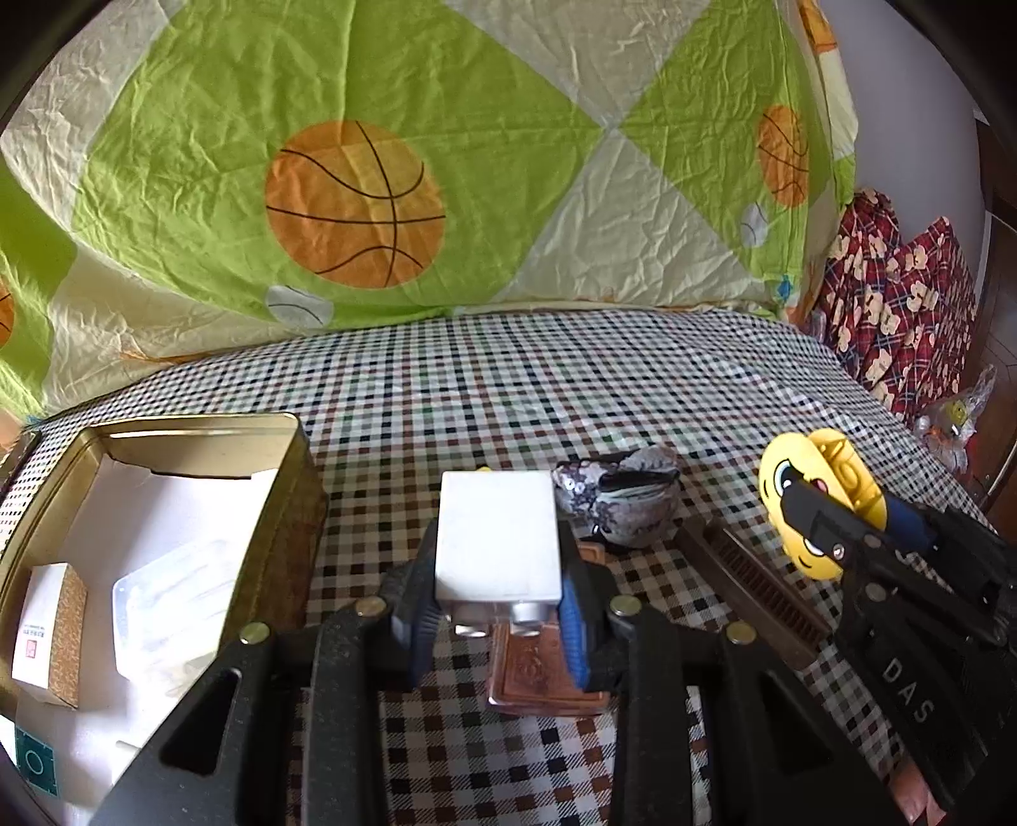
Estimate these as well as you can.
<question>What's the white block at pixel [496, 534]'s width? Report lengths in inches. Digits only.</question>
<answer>1.2</answer>
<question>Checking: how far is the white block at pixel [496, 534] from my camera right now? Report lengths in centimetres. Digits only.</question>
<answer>9.8</answer>
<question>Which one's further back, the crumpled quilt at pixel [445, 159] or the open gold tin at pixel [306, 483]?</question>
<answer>crumpled quilt</answer>
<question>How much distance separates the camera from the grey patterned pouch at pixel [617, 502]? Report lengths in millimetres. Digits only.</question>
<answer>163</answer>
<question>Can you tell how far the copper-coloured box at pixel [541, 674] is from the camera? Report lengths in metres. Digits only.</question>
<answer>0.114</answer>
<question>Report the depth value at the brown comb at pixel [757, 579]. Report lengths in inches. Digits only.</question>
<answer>5.5</answer>
